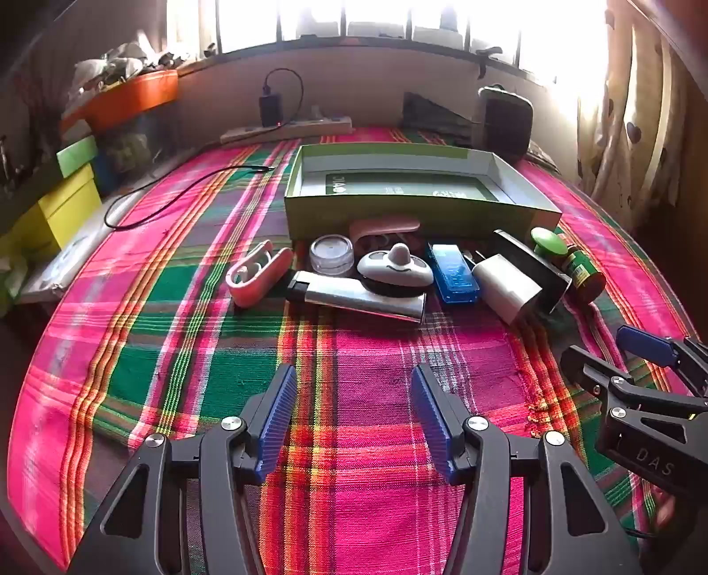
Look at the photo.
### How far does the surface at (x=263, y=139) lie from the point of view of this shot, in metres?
Close to 0.428 m.

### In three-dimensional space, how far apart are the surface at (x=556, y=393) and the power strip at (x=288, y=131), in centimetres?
Close to 53.4 cm.

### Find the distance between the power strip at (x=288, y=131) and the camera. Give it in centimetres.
Its depth is about 42.6 cm.

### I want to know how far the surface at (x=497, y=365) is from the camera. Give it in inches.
Its depth is about 5.1 in.

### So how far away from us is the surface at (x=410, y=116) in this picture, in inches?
I'd estimate 19.6 in.

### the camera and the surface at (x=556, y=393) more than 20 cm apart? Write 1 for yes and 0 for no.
0

